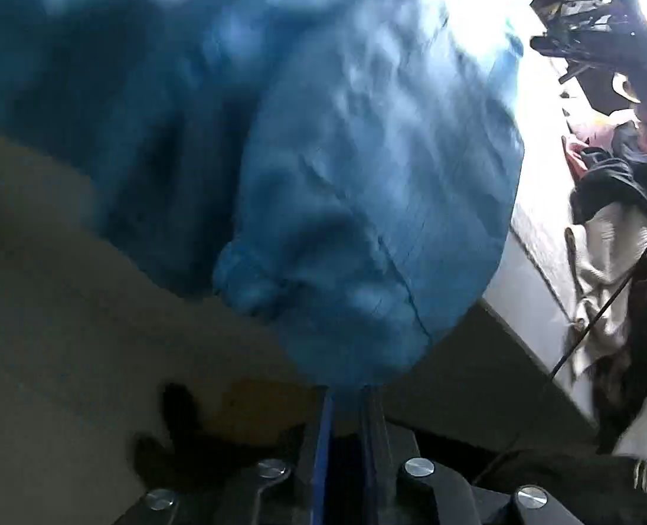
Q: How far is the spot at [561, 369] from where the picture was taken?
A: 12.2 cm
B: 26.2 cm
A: B
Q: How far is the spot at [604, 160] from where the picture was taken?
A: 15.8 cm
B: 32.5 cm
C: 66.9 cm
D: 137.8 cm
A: B
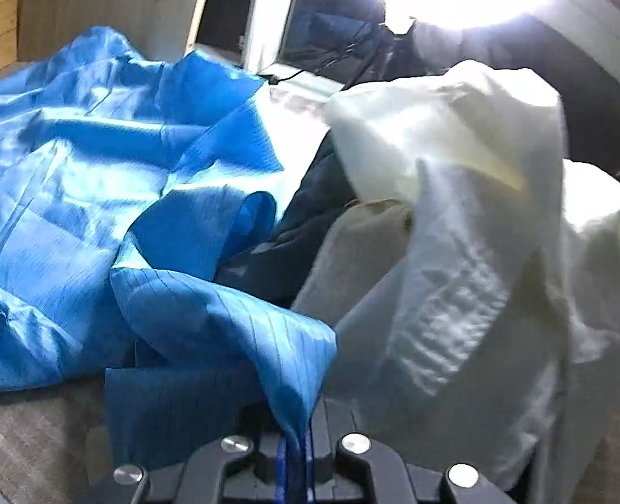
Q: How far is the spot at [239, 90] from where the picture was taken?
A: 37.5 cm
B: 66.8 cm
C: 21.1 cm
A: A
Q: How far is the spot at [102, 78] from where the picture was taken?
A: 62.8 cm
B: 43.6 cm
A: B
